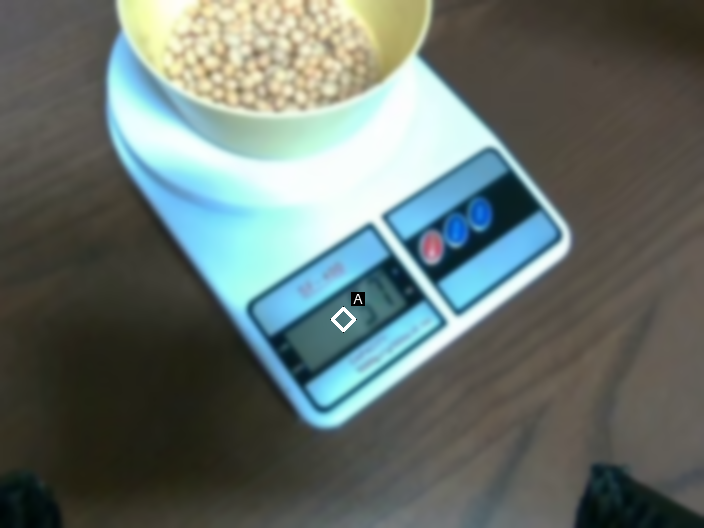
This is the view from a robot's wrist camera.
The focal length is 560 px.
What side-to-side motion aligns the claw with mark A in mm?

right: 10 millimeters

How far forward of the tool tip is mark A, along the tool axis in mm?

140 millimeters

